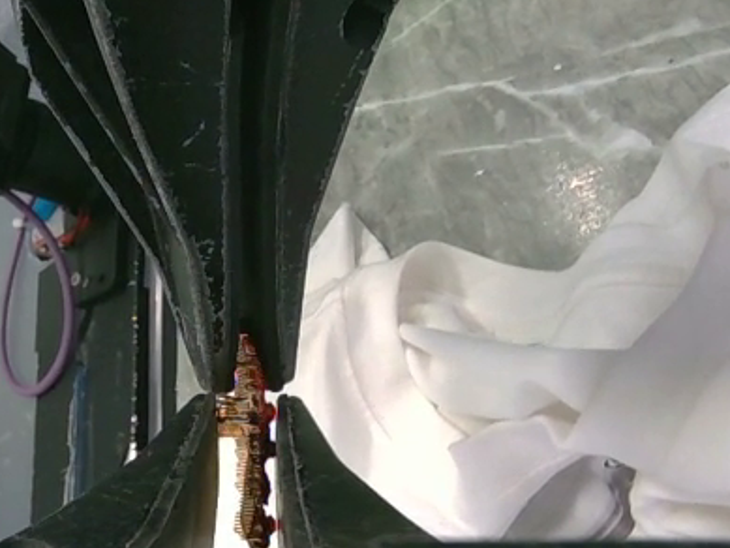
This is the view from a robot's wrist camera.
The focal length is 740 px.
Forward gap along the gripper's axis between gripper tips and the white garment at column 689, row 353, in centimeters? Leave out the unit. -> 2.3
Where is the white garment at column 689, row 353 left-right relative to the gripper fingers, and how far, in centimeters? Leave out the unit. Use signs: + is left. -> -10.3
